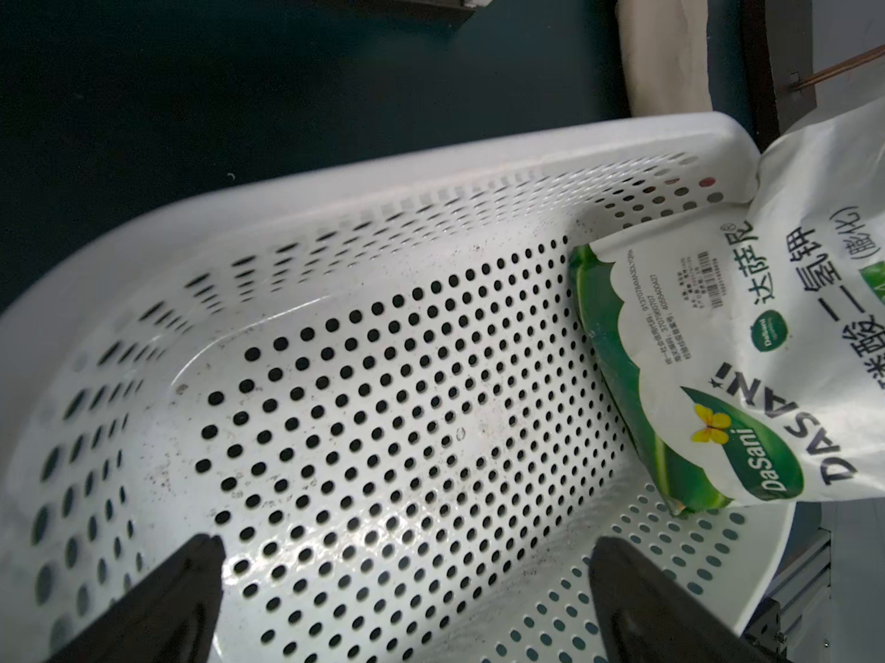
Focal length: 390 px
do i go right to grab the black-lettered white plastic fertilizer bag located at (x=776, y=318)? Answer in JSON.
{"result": true}
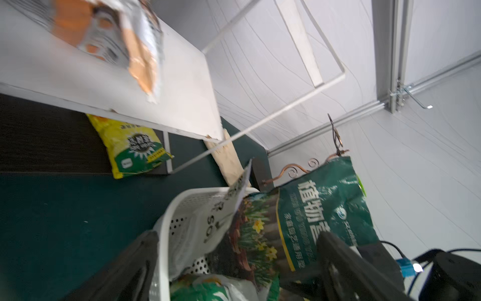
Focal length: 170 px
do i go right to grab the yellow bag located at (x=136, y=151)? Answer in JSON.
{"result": false}
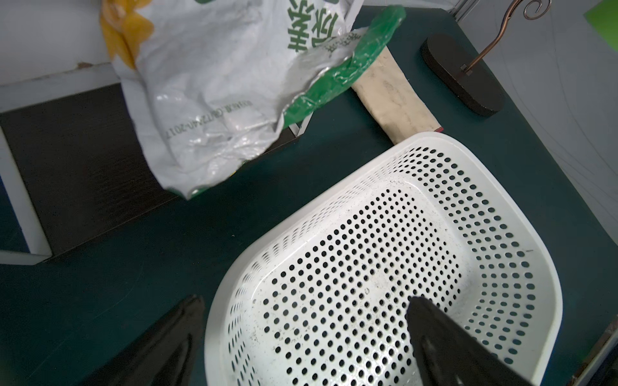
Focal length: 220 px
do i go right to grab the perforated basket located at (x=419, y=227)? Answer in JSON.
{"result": true}
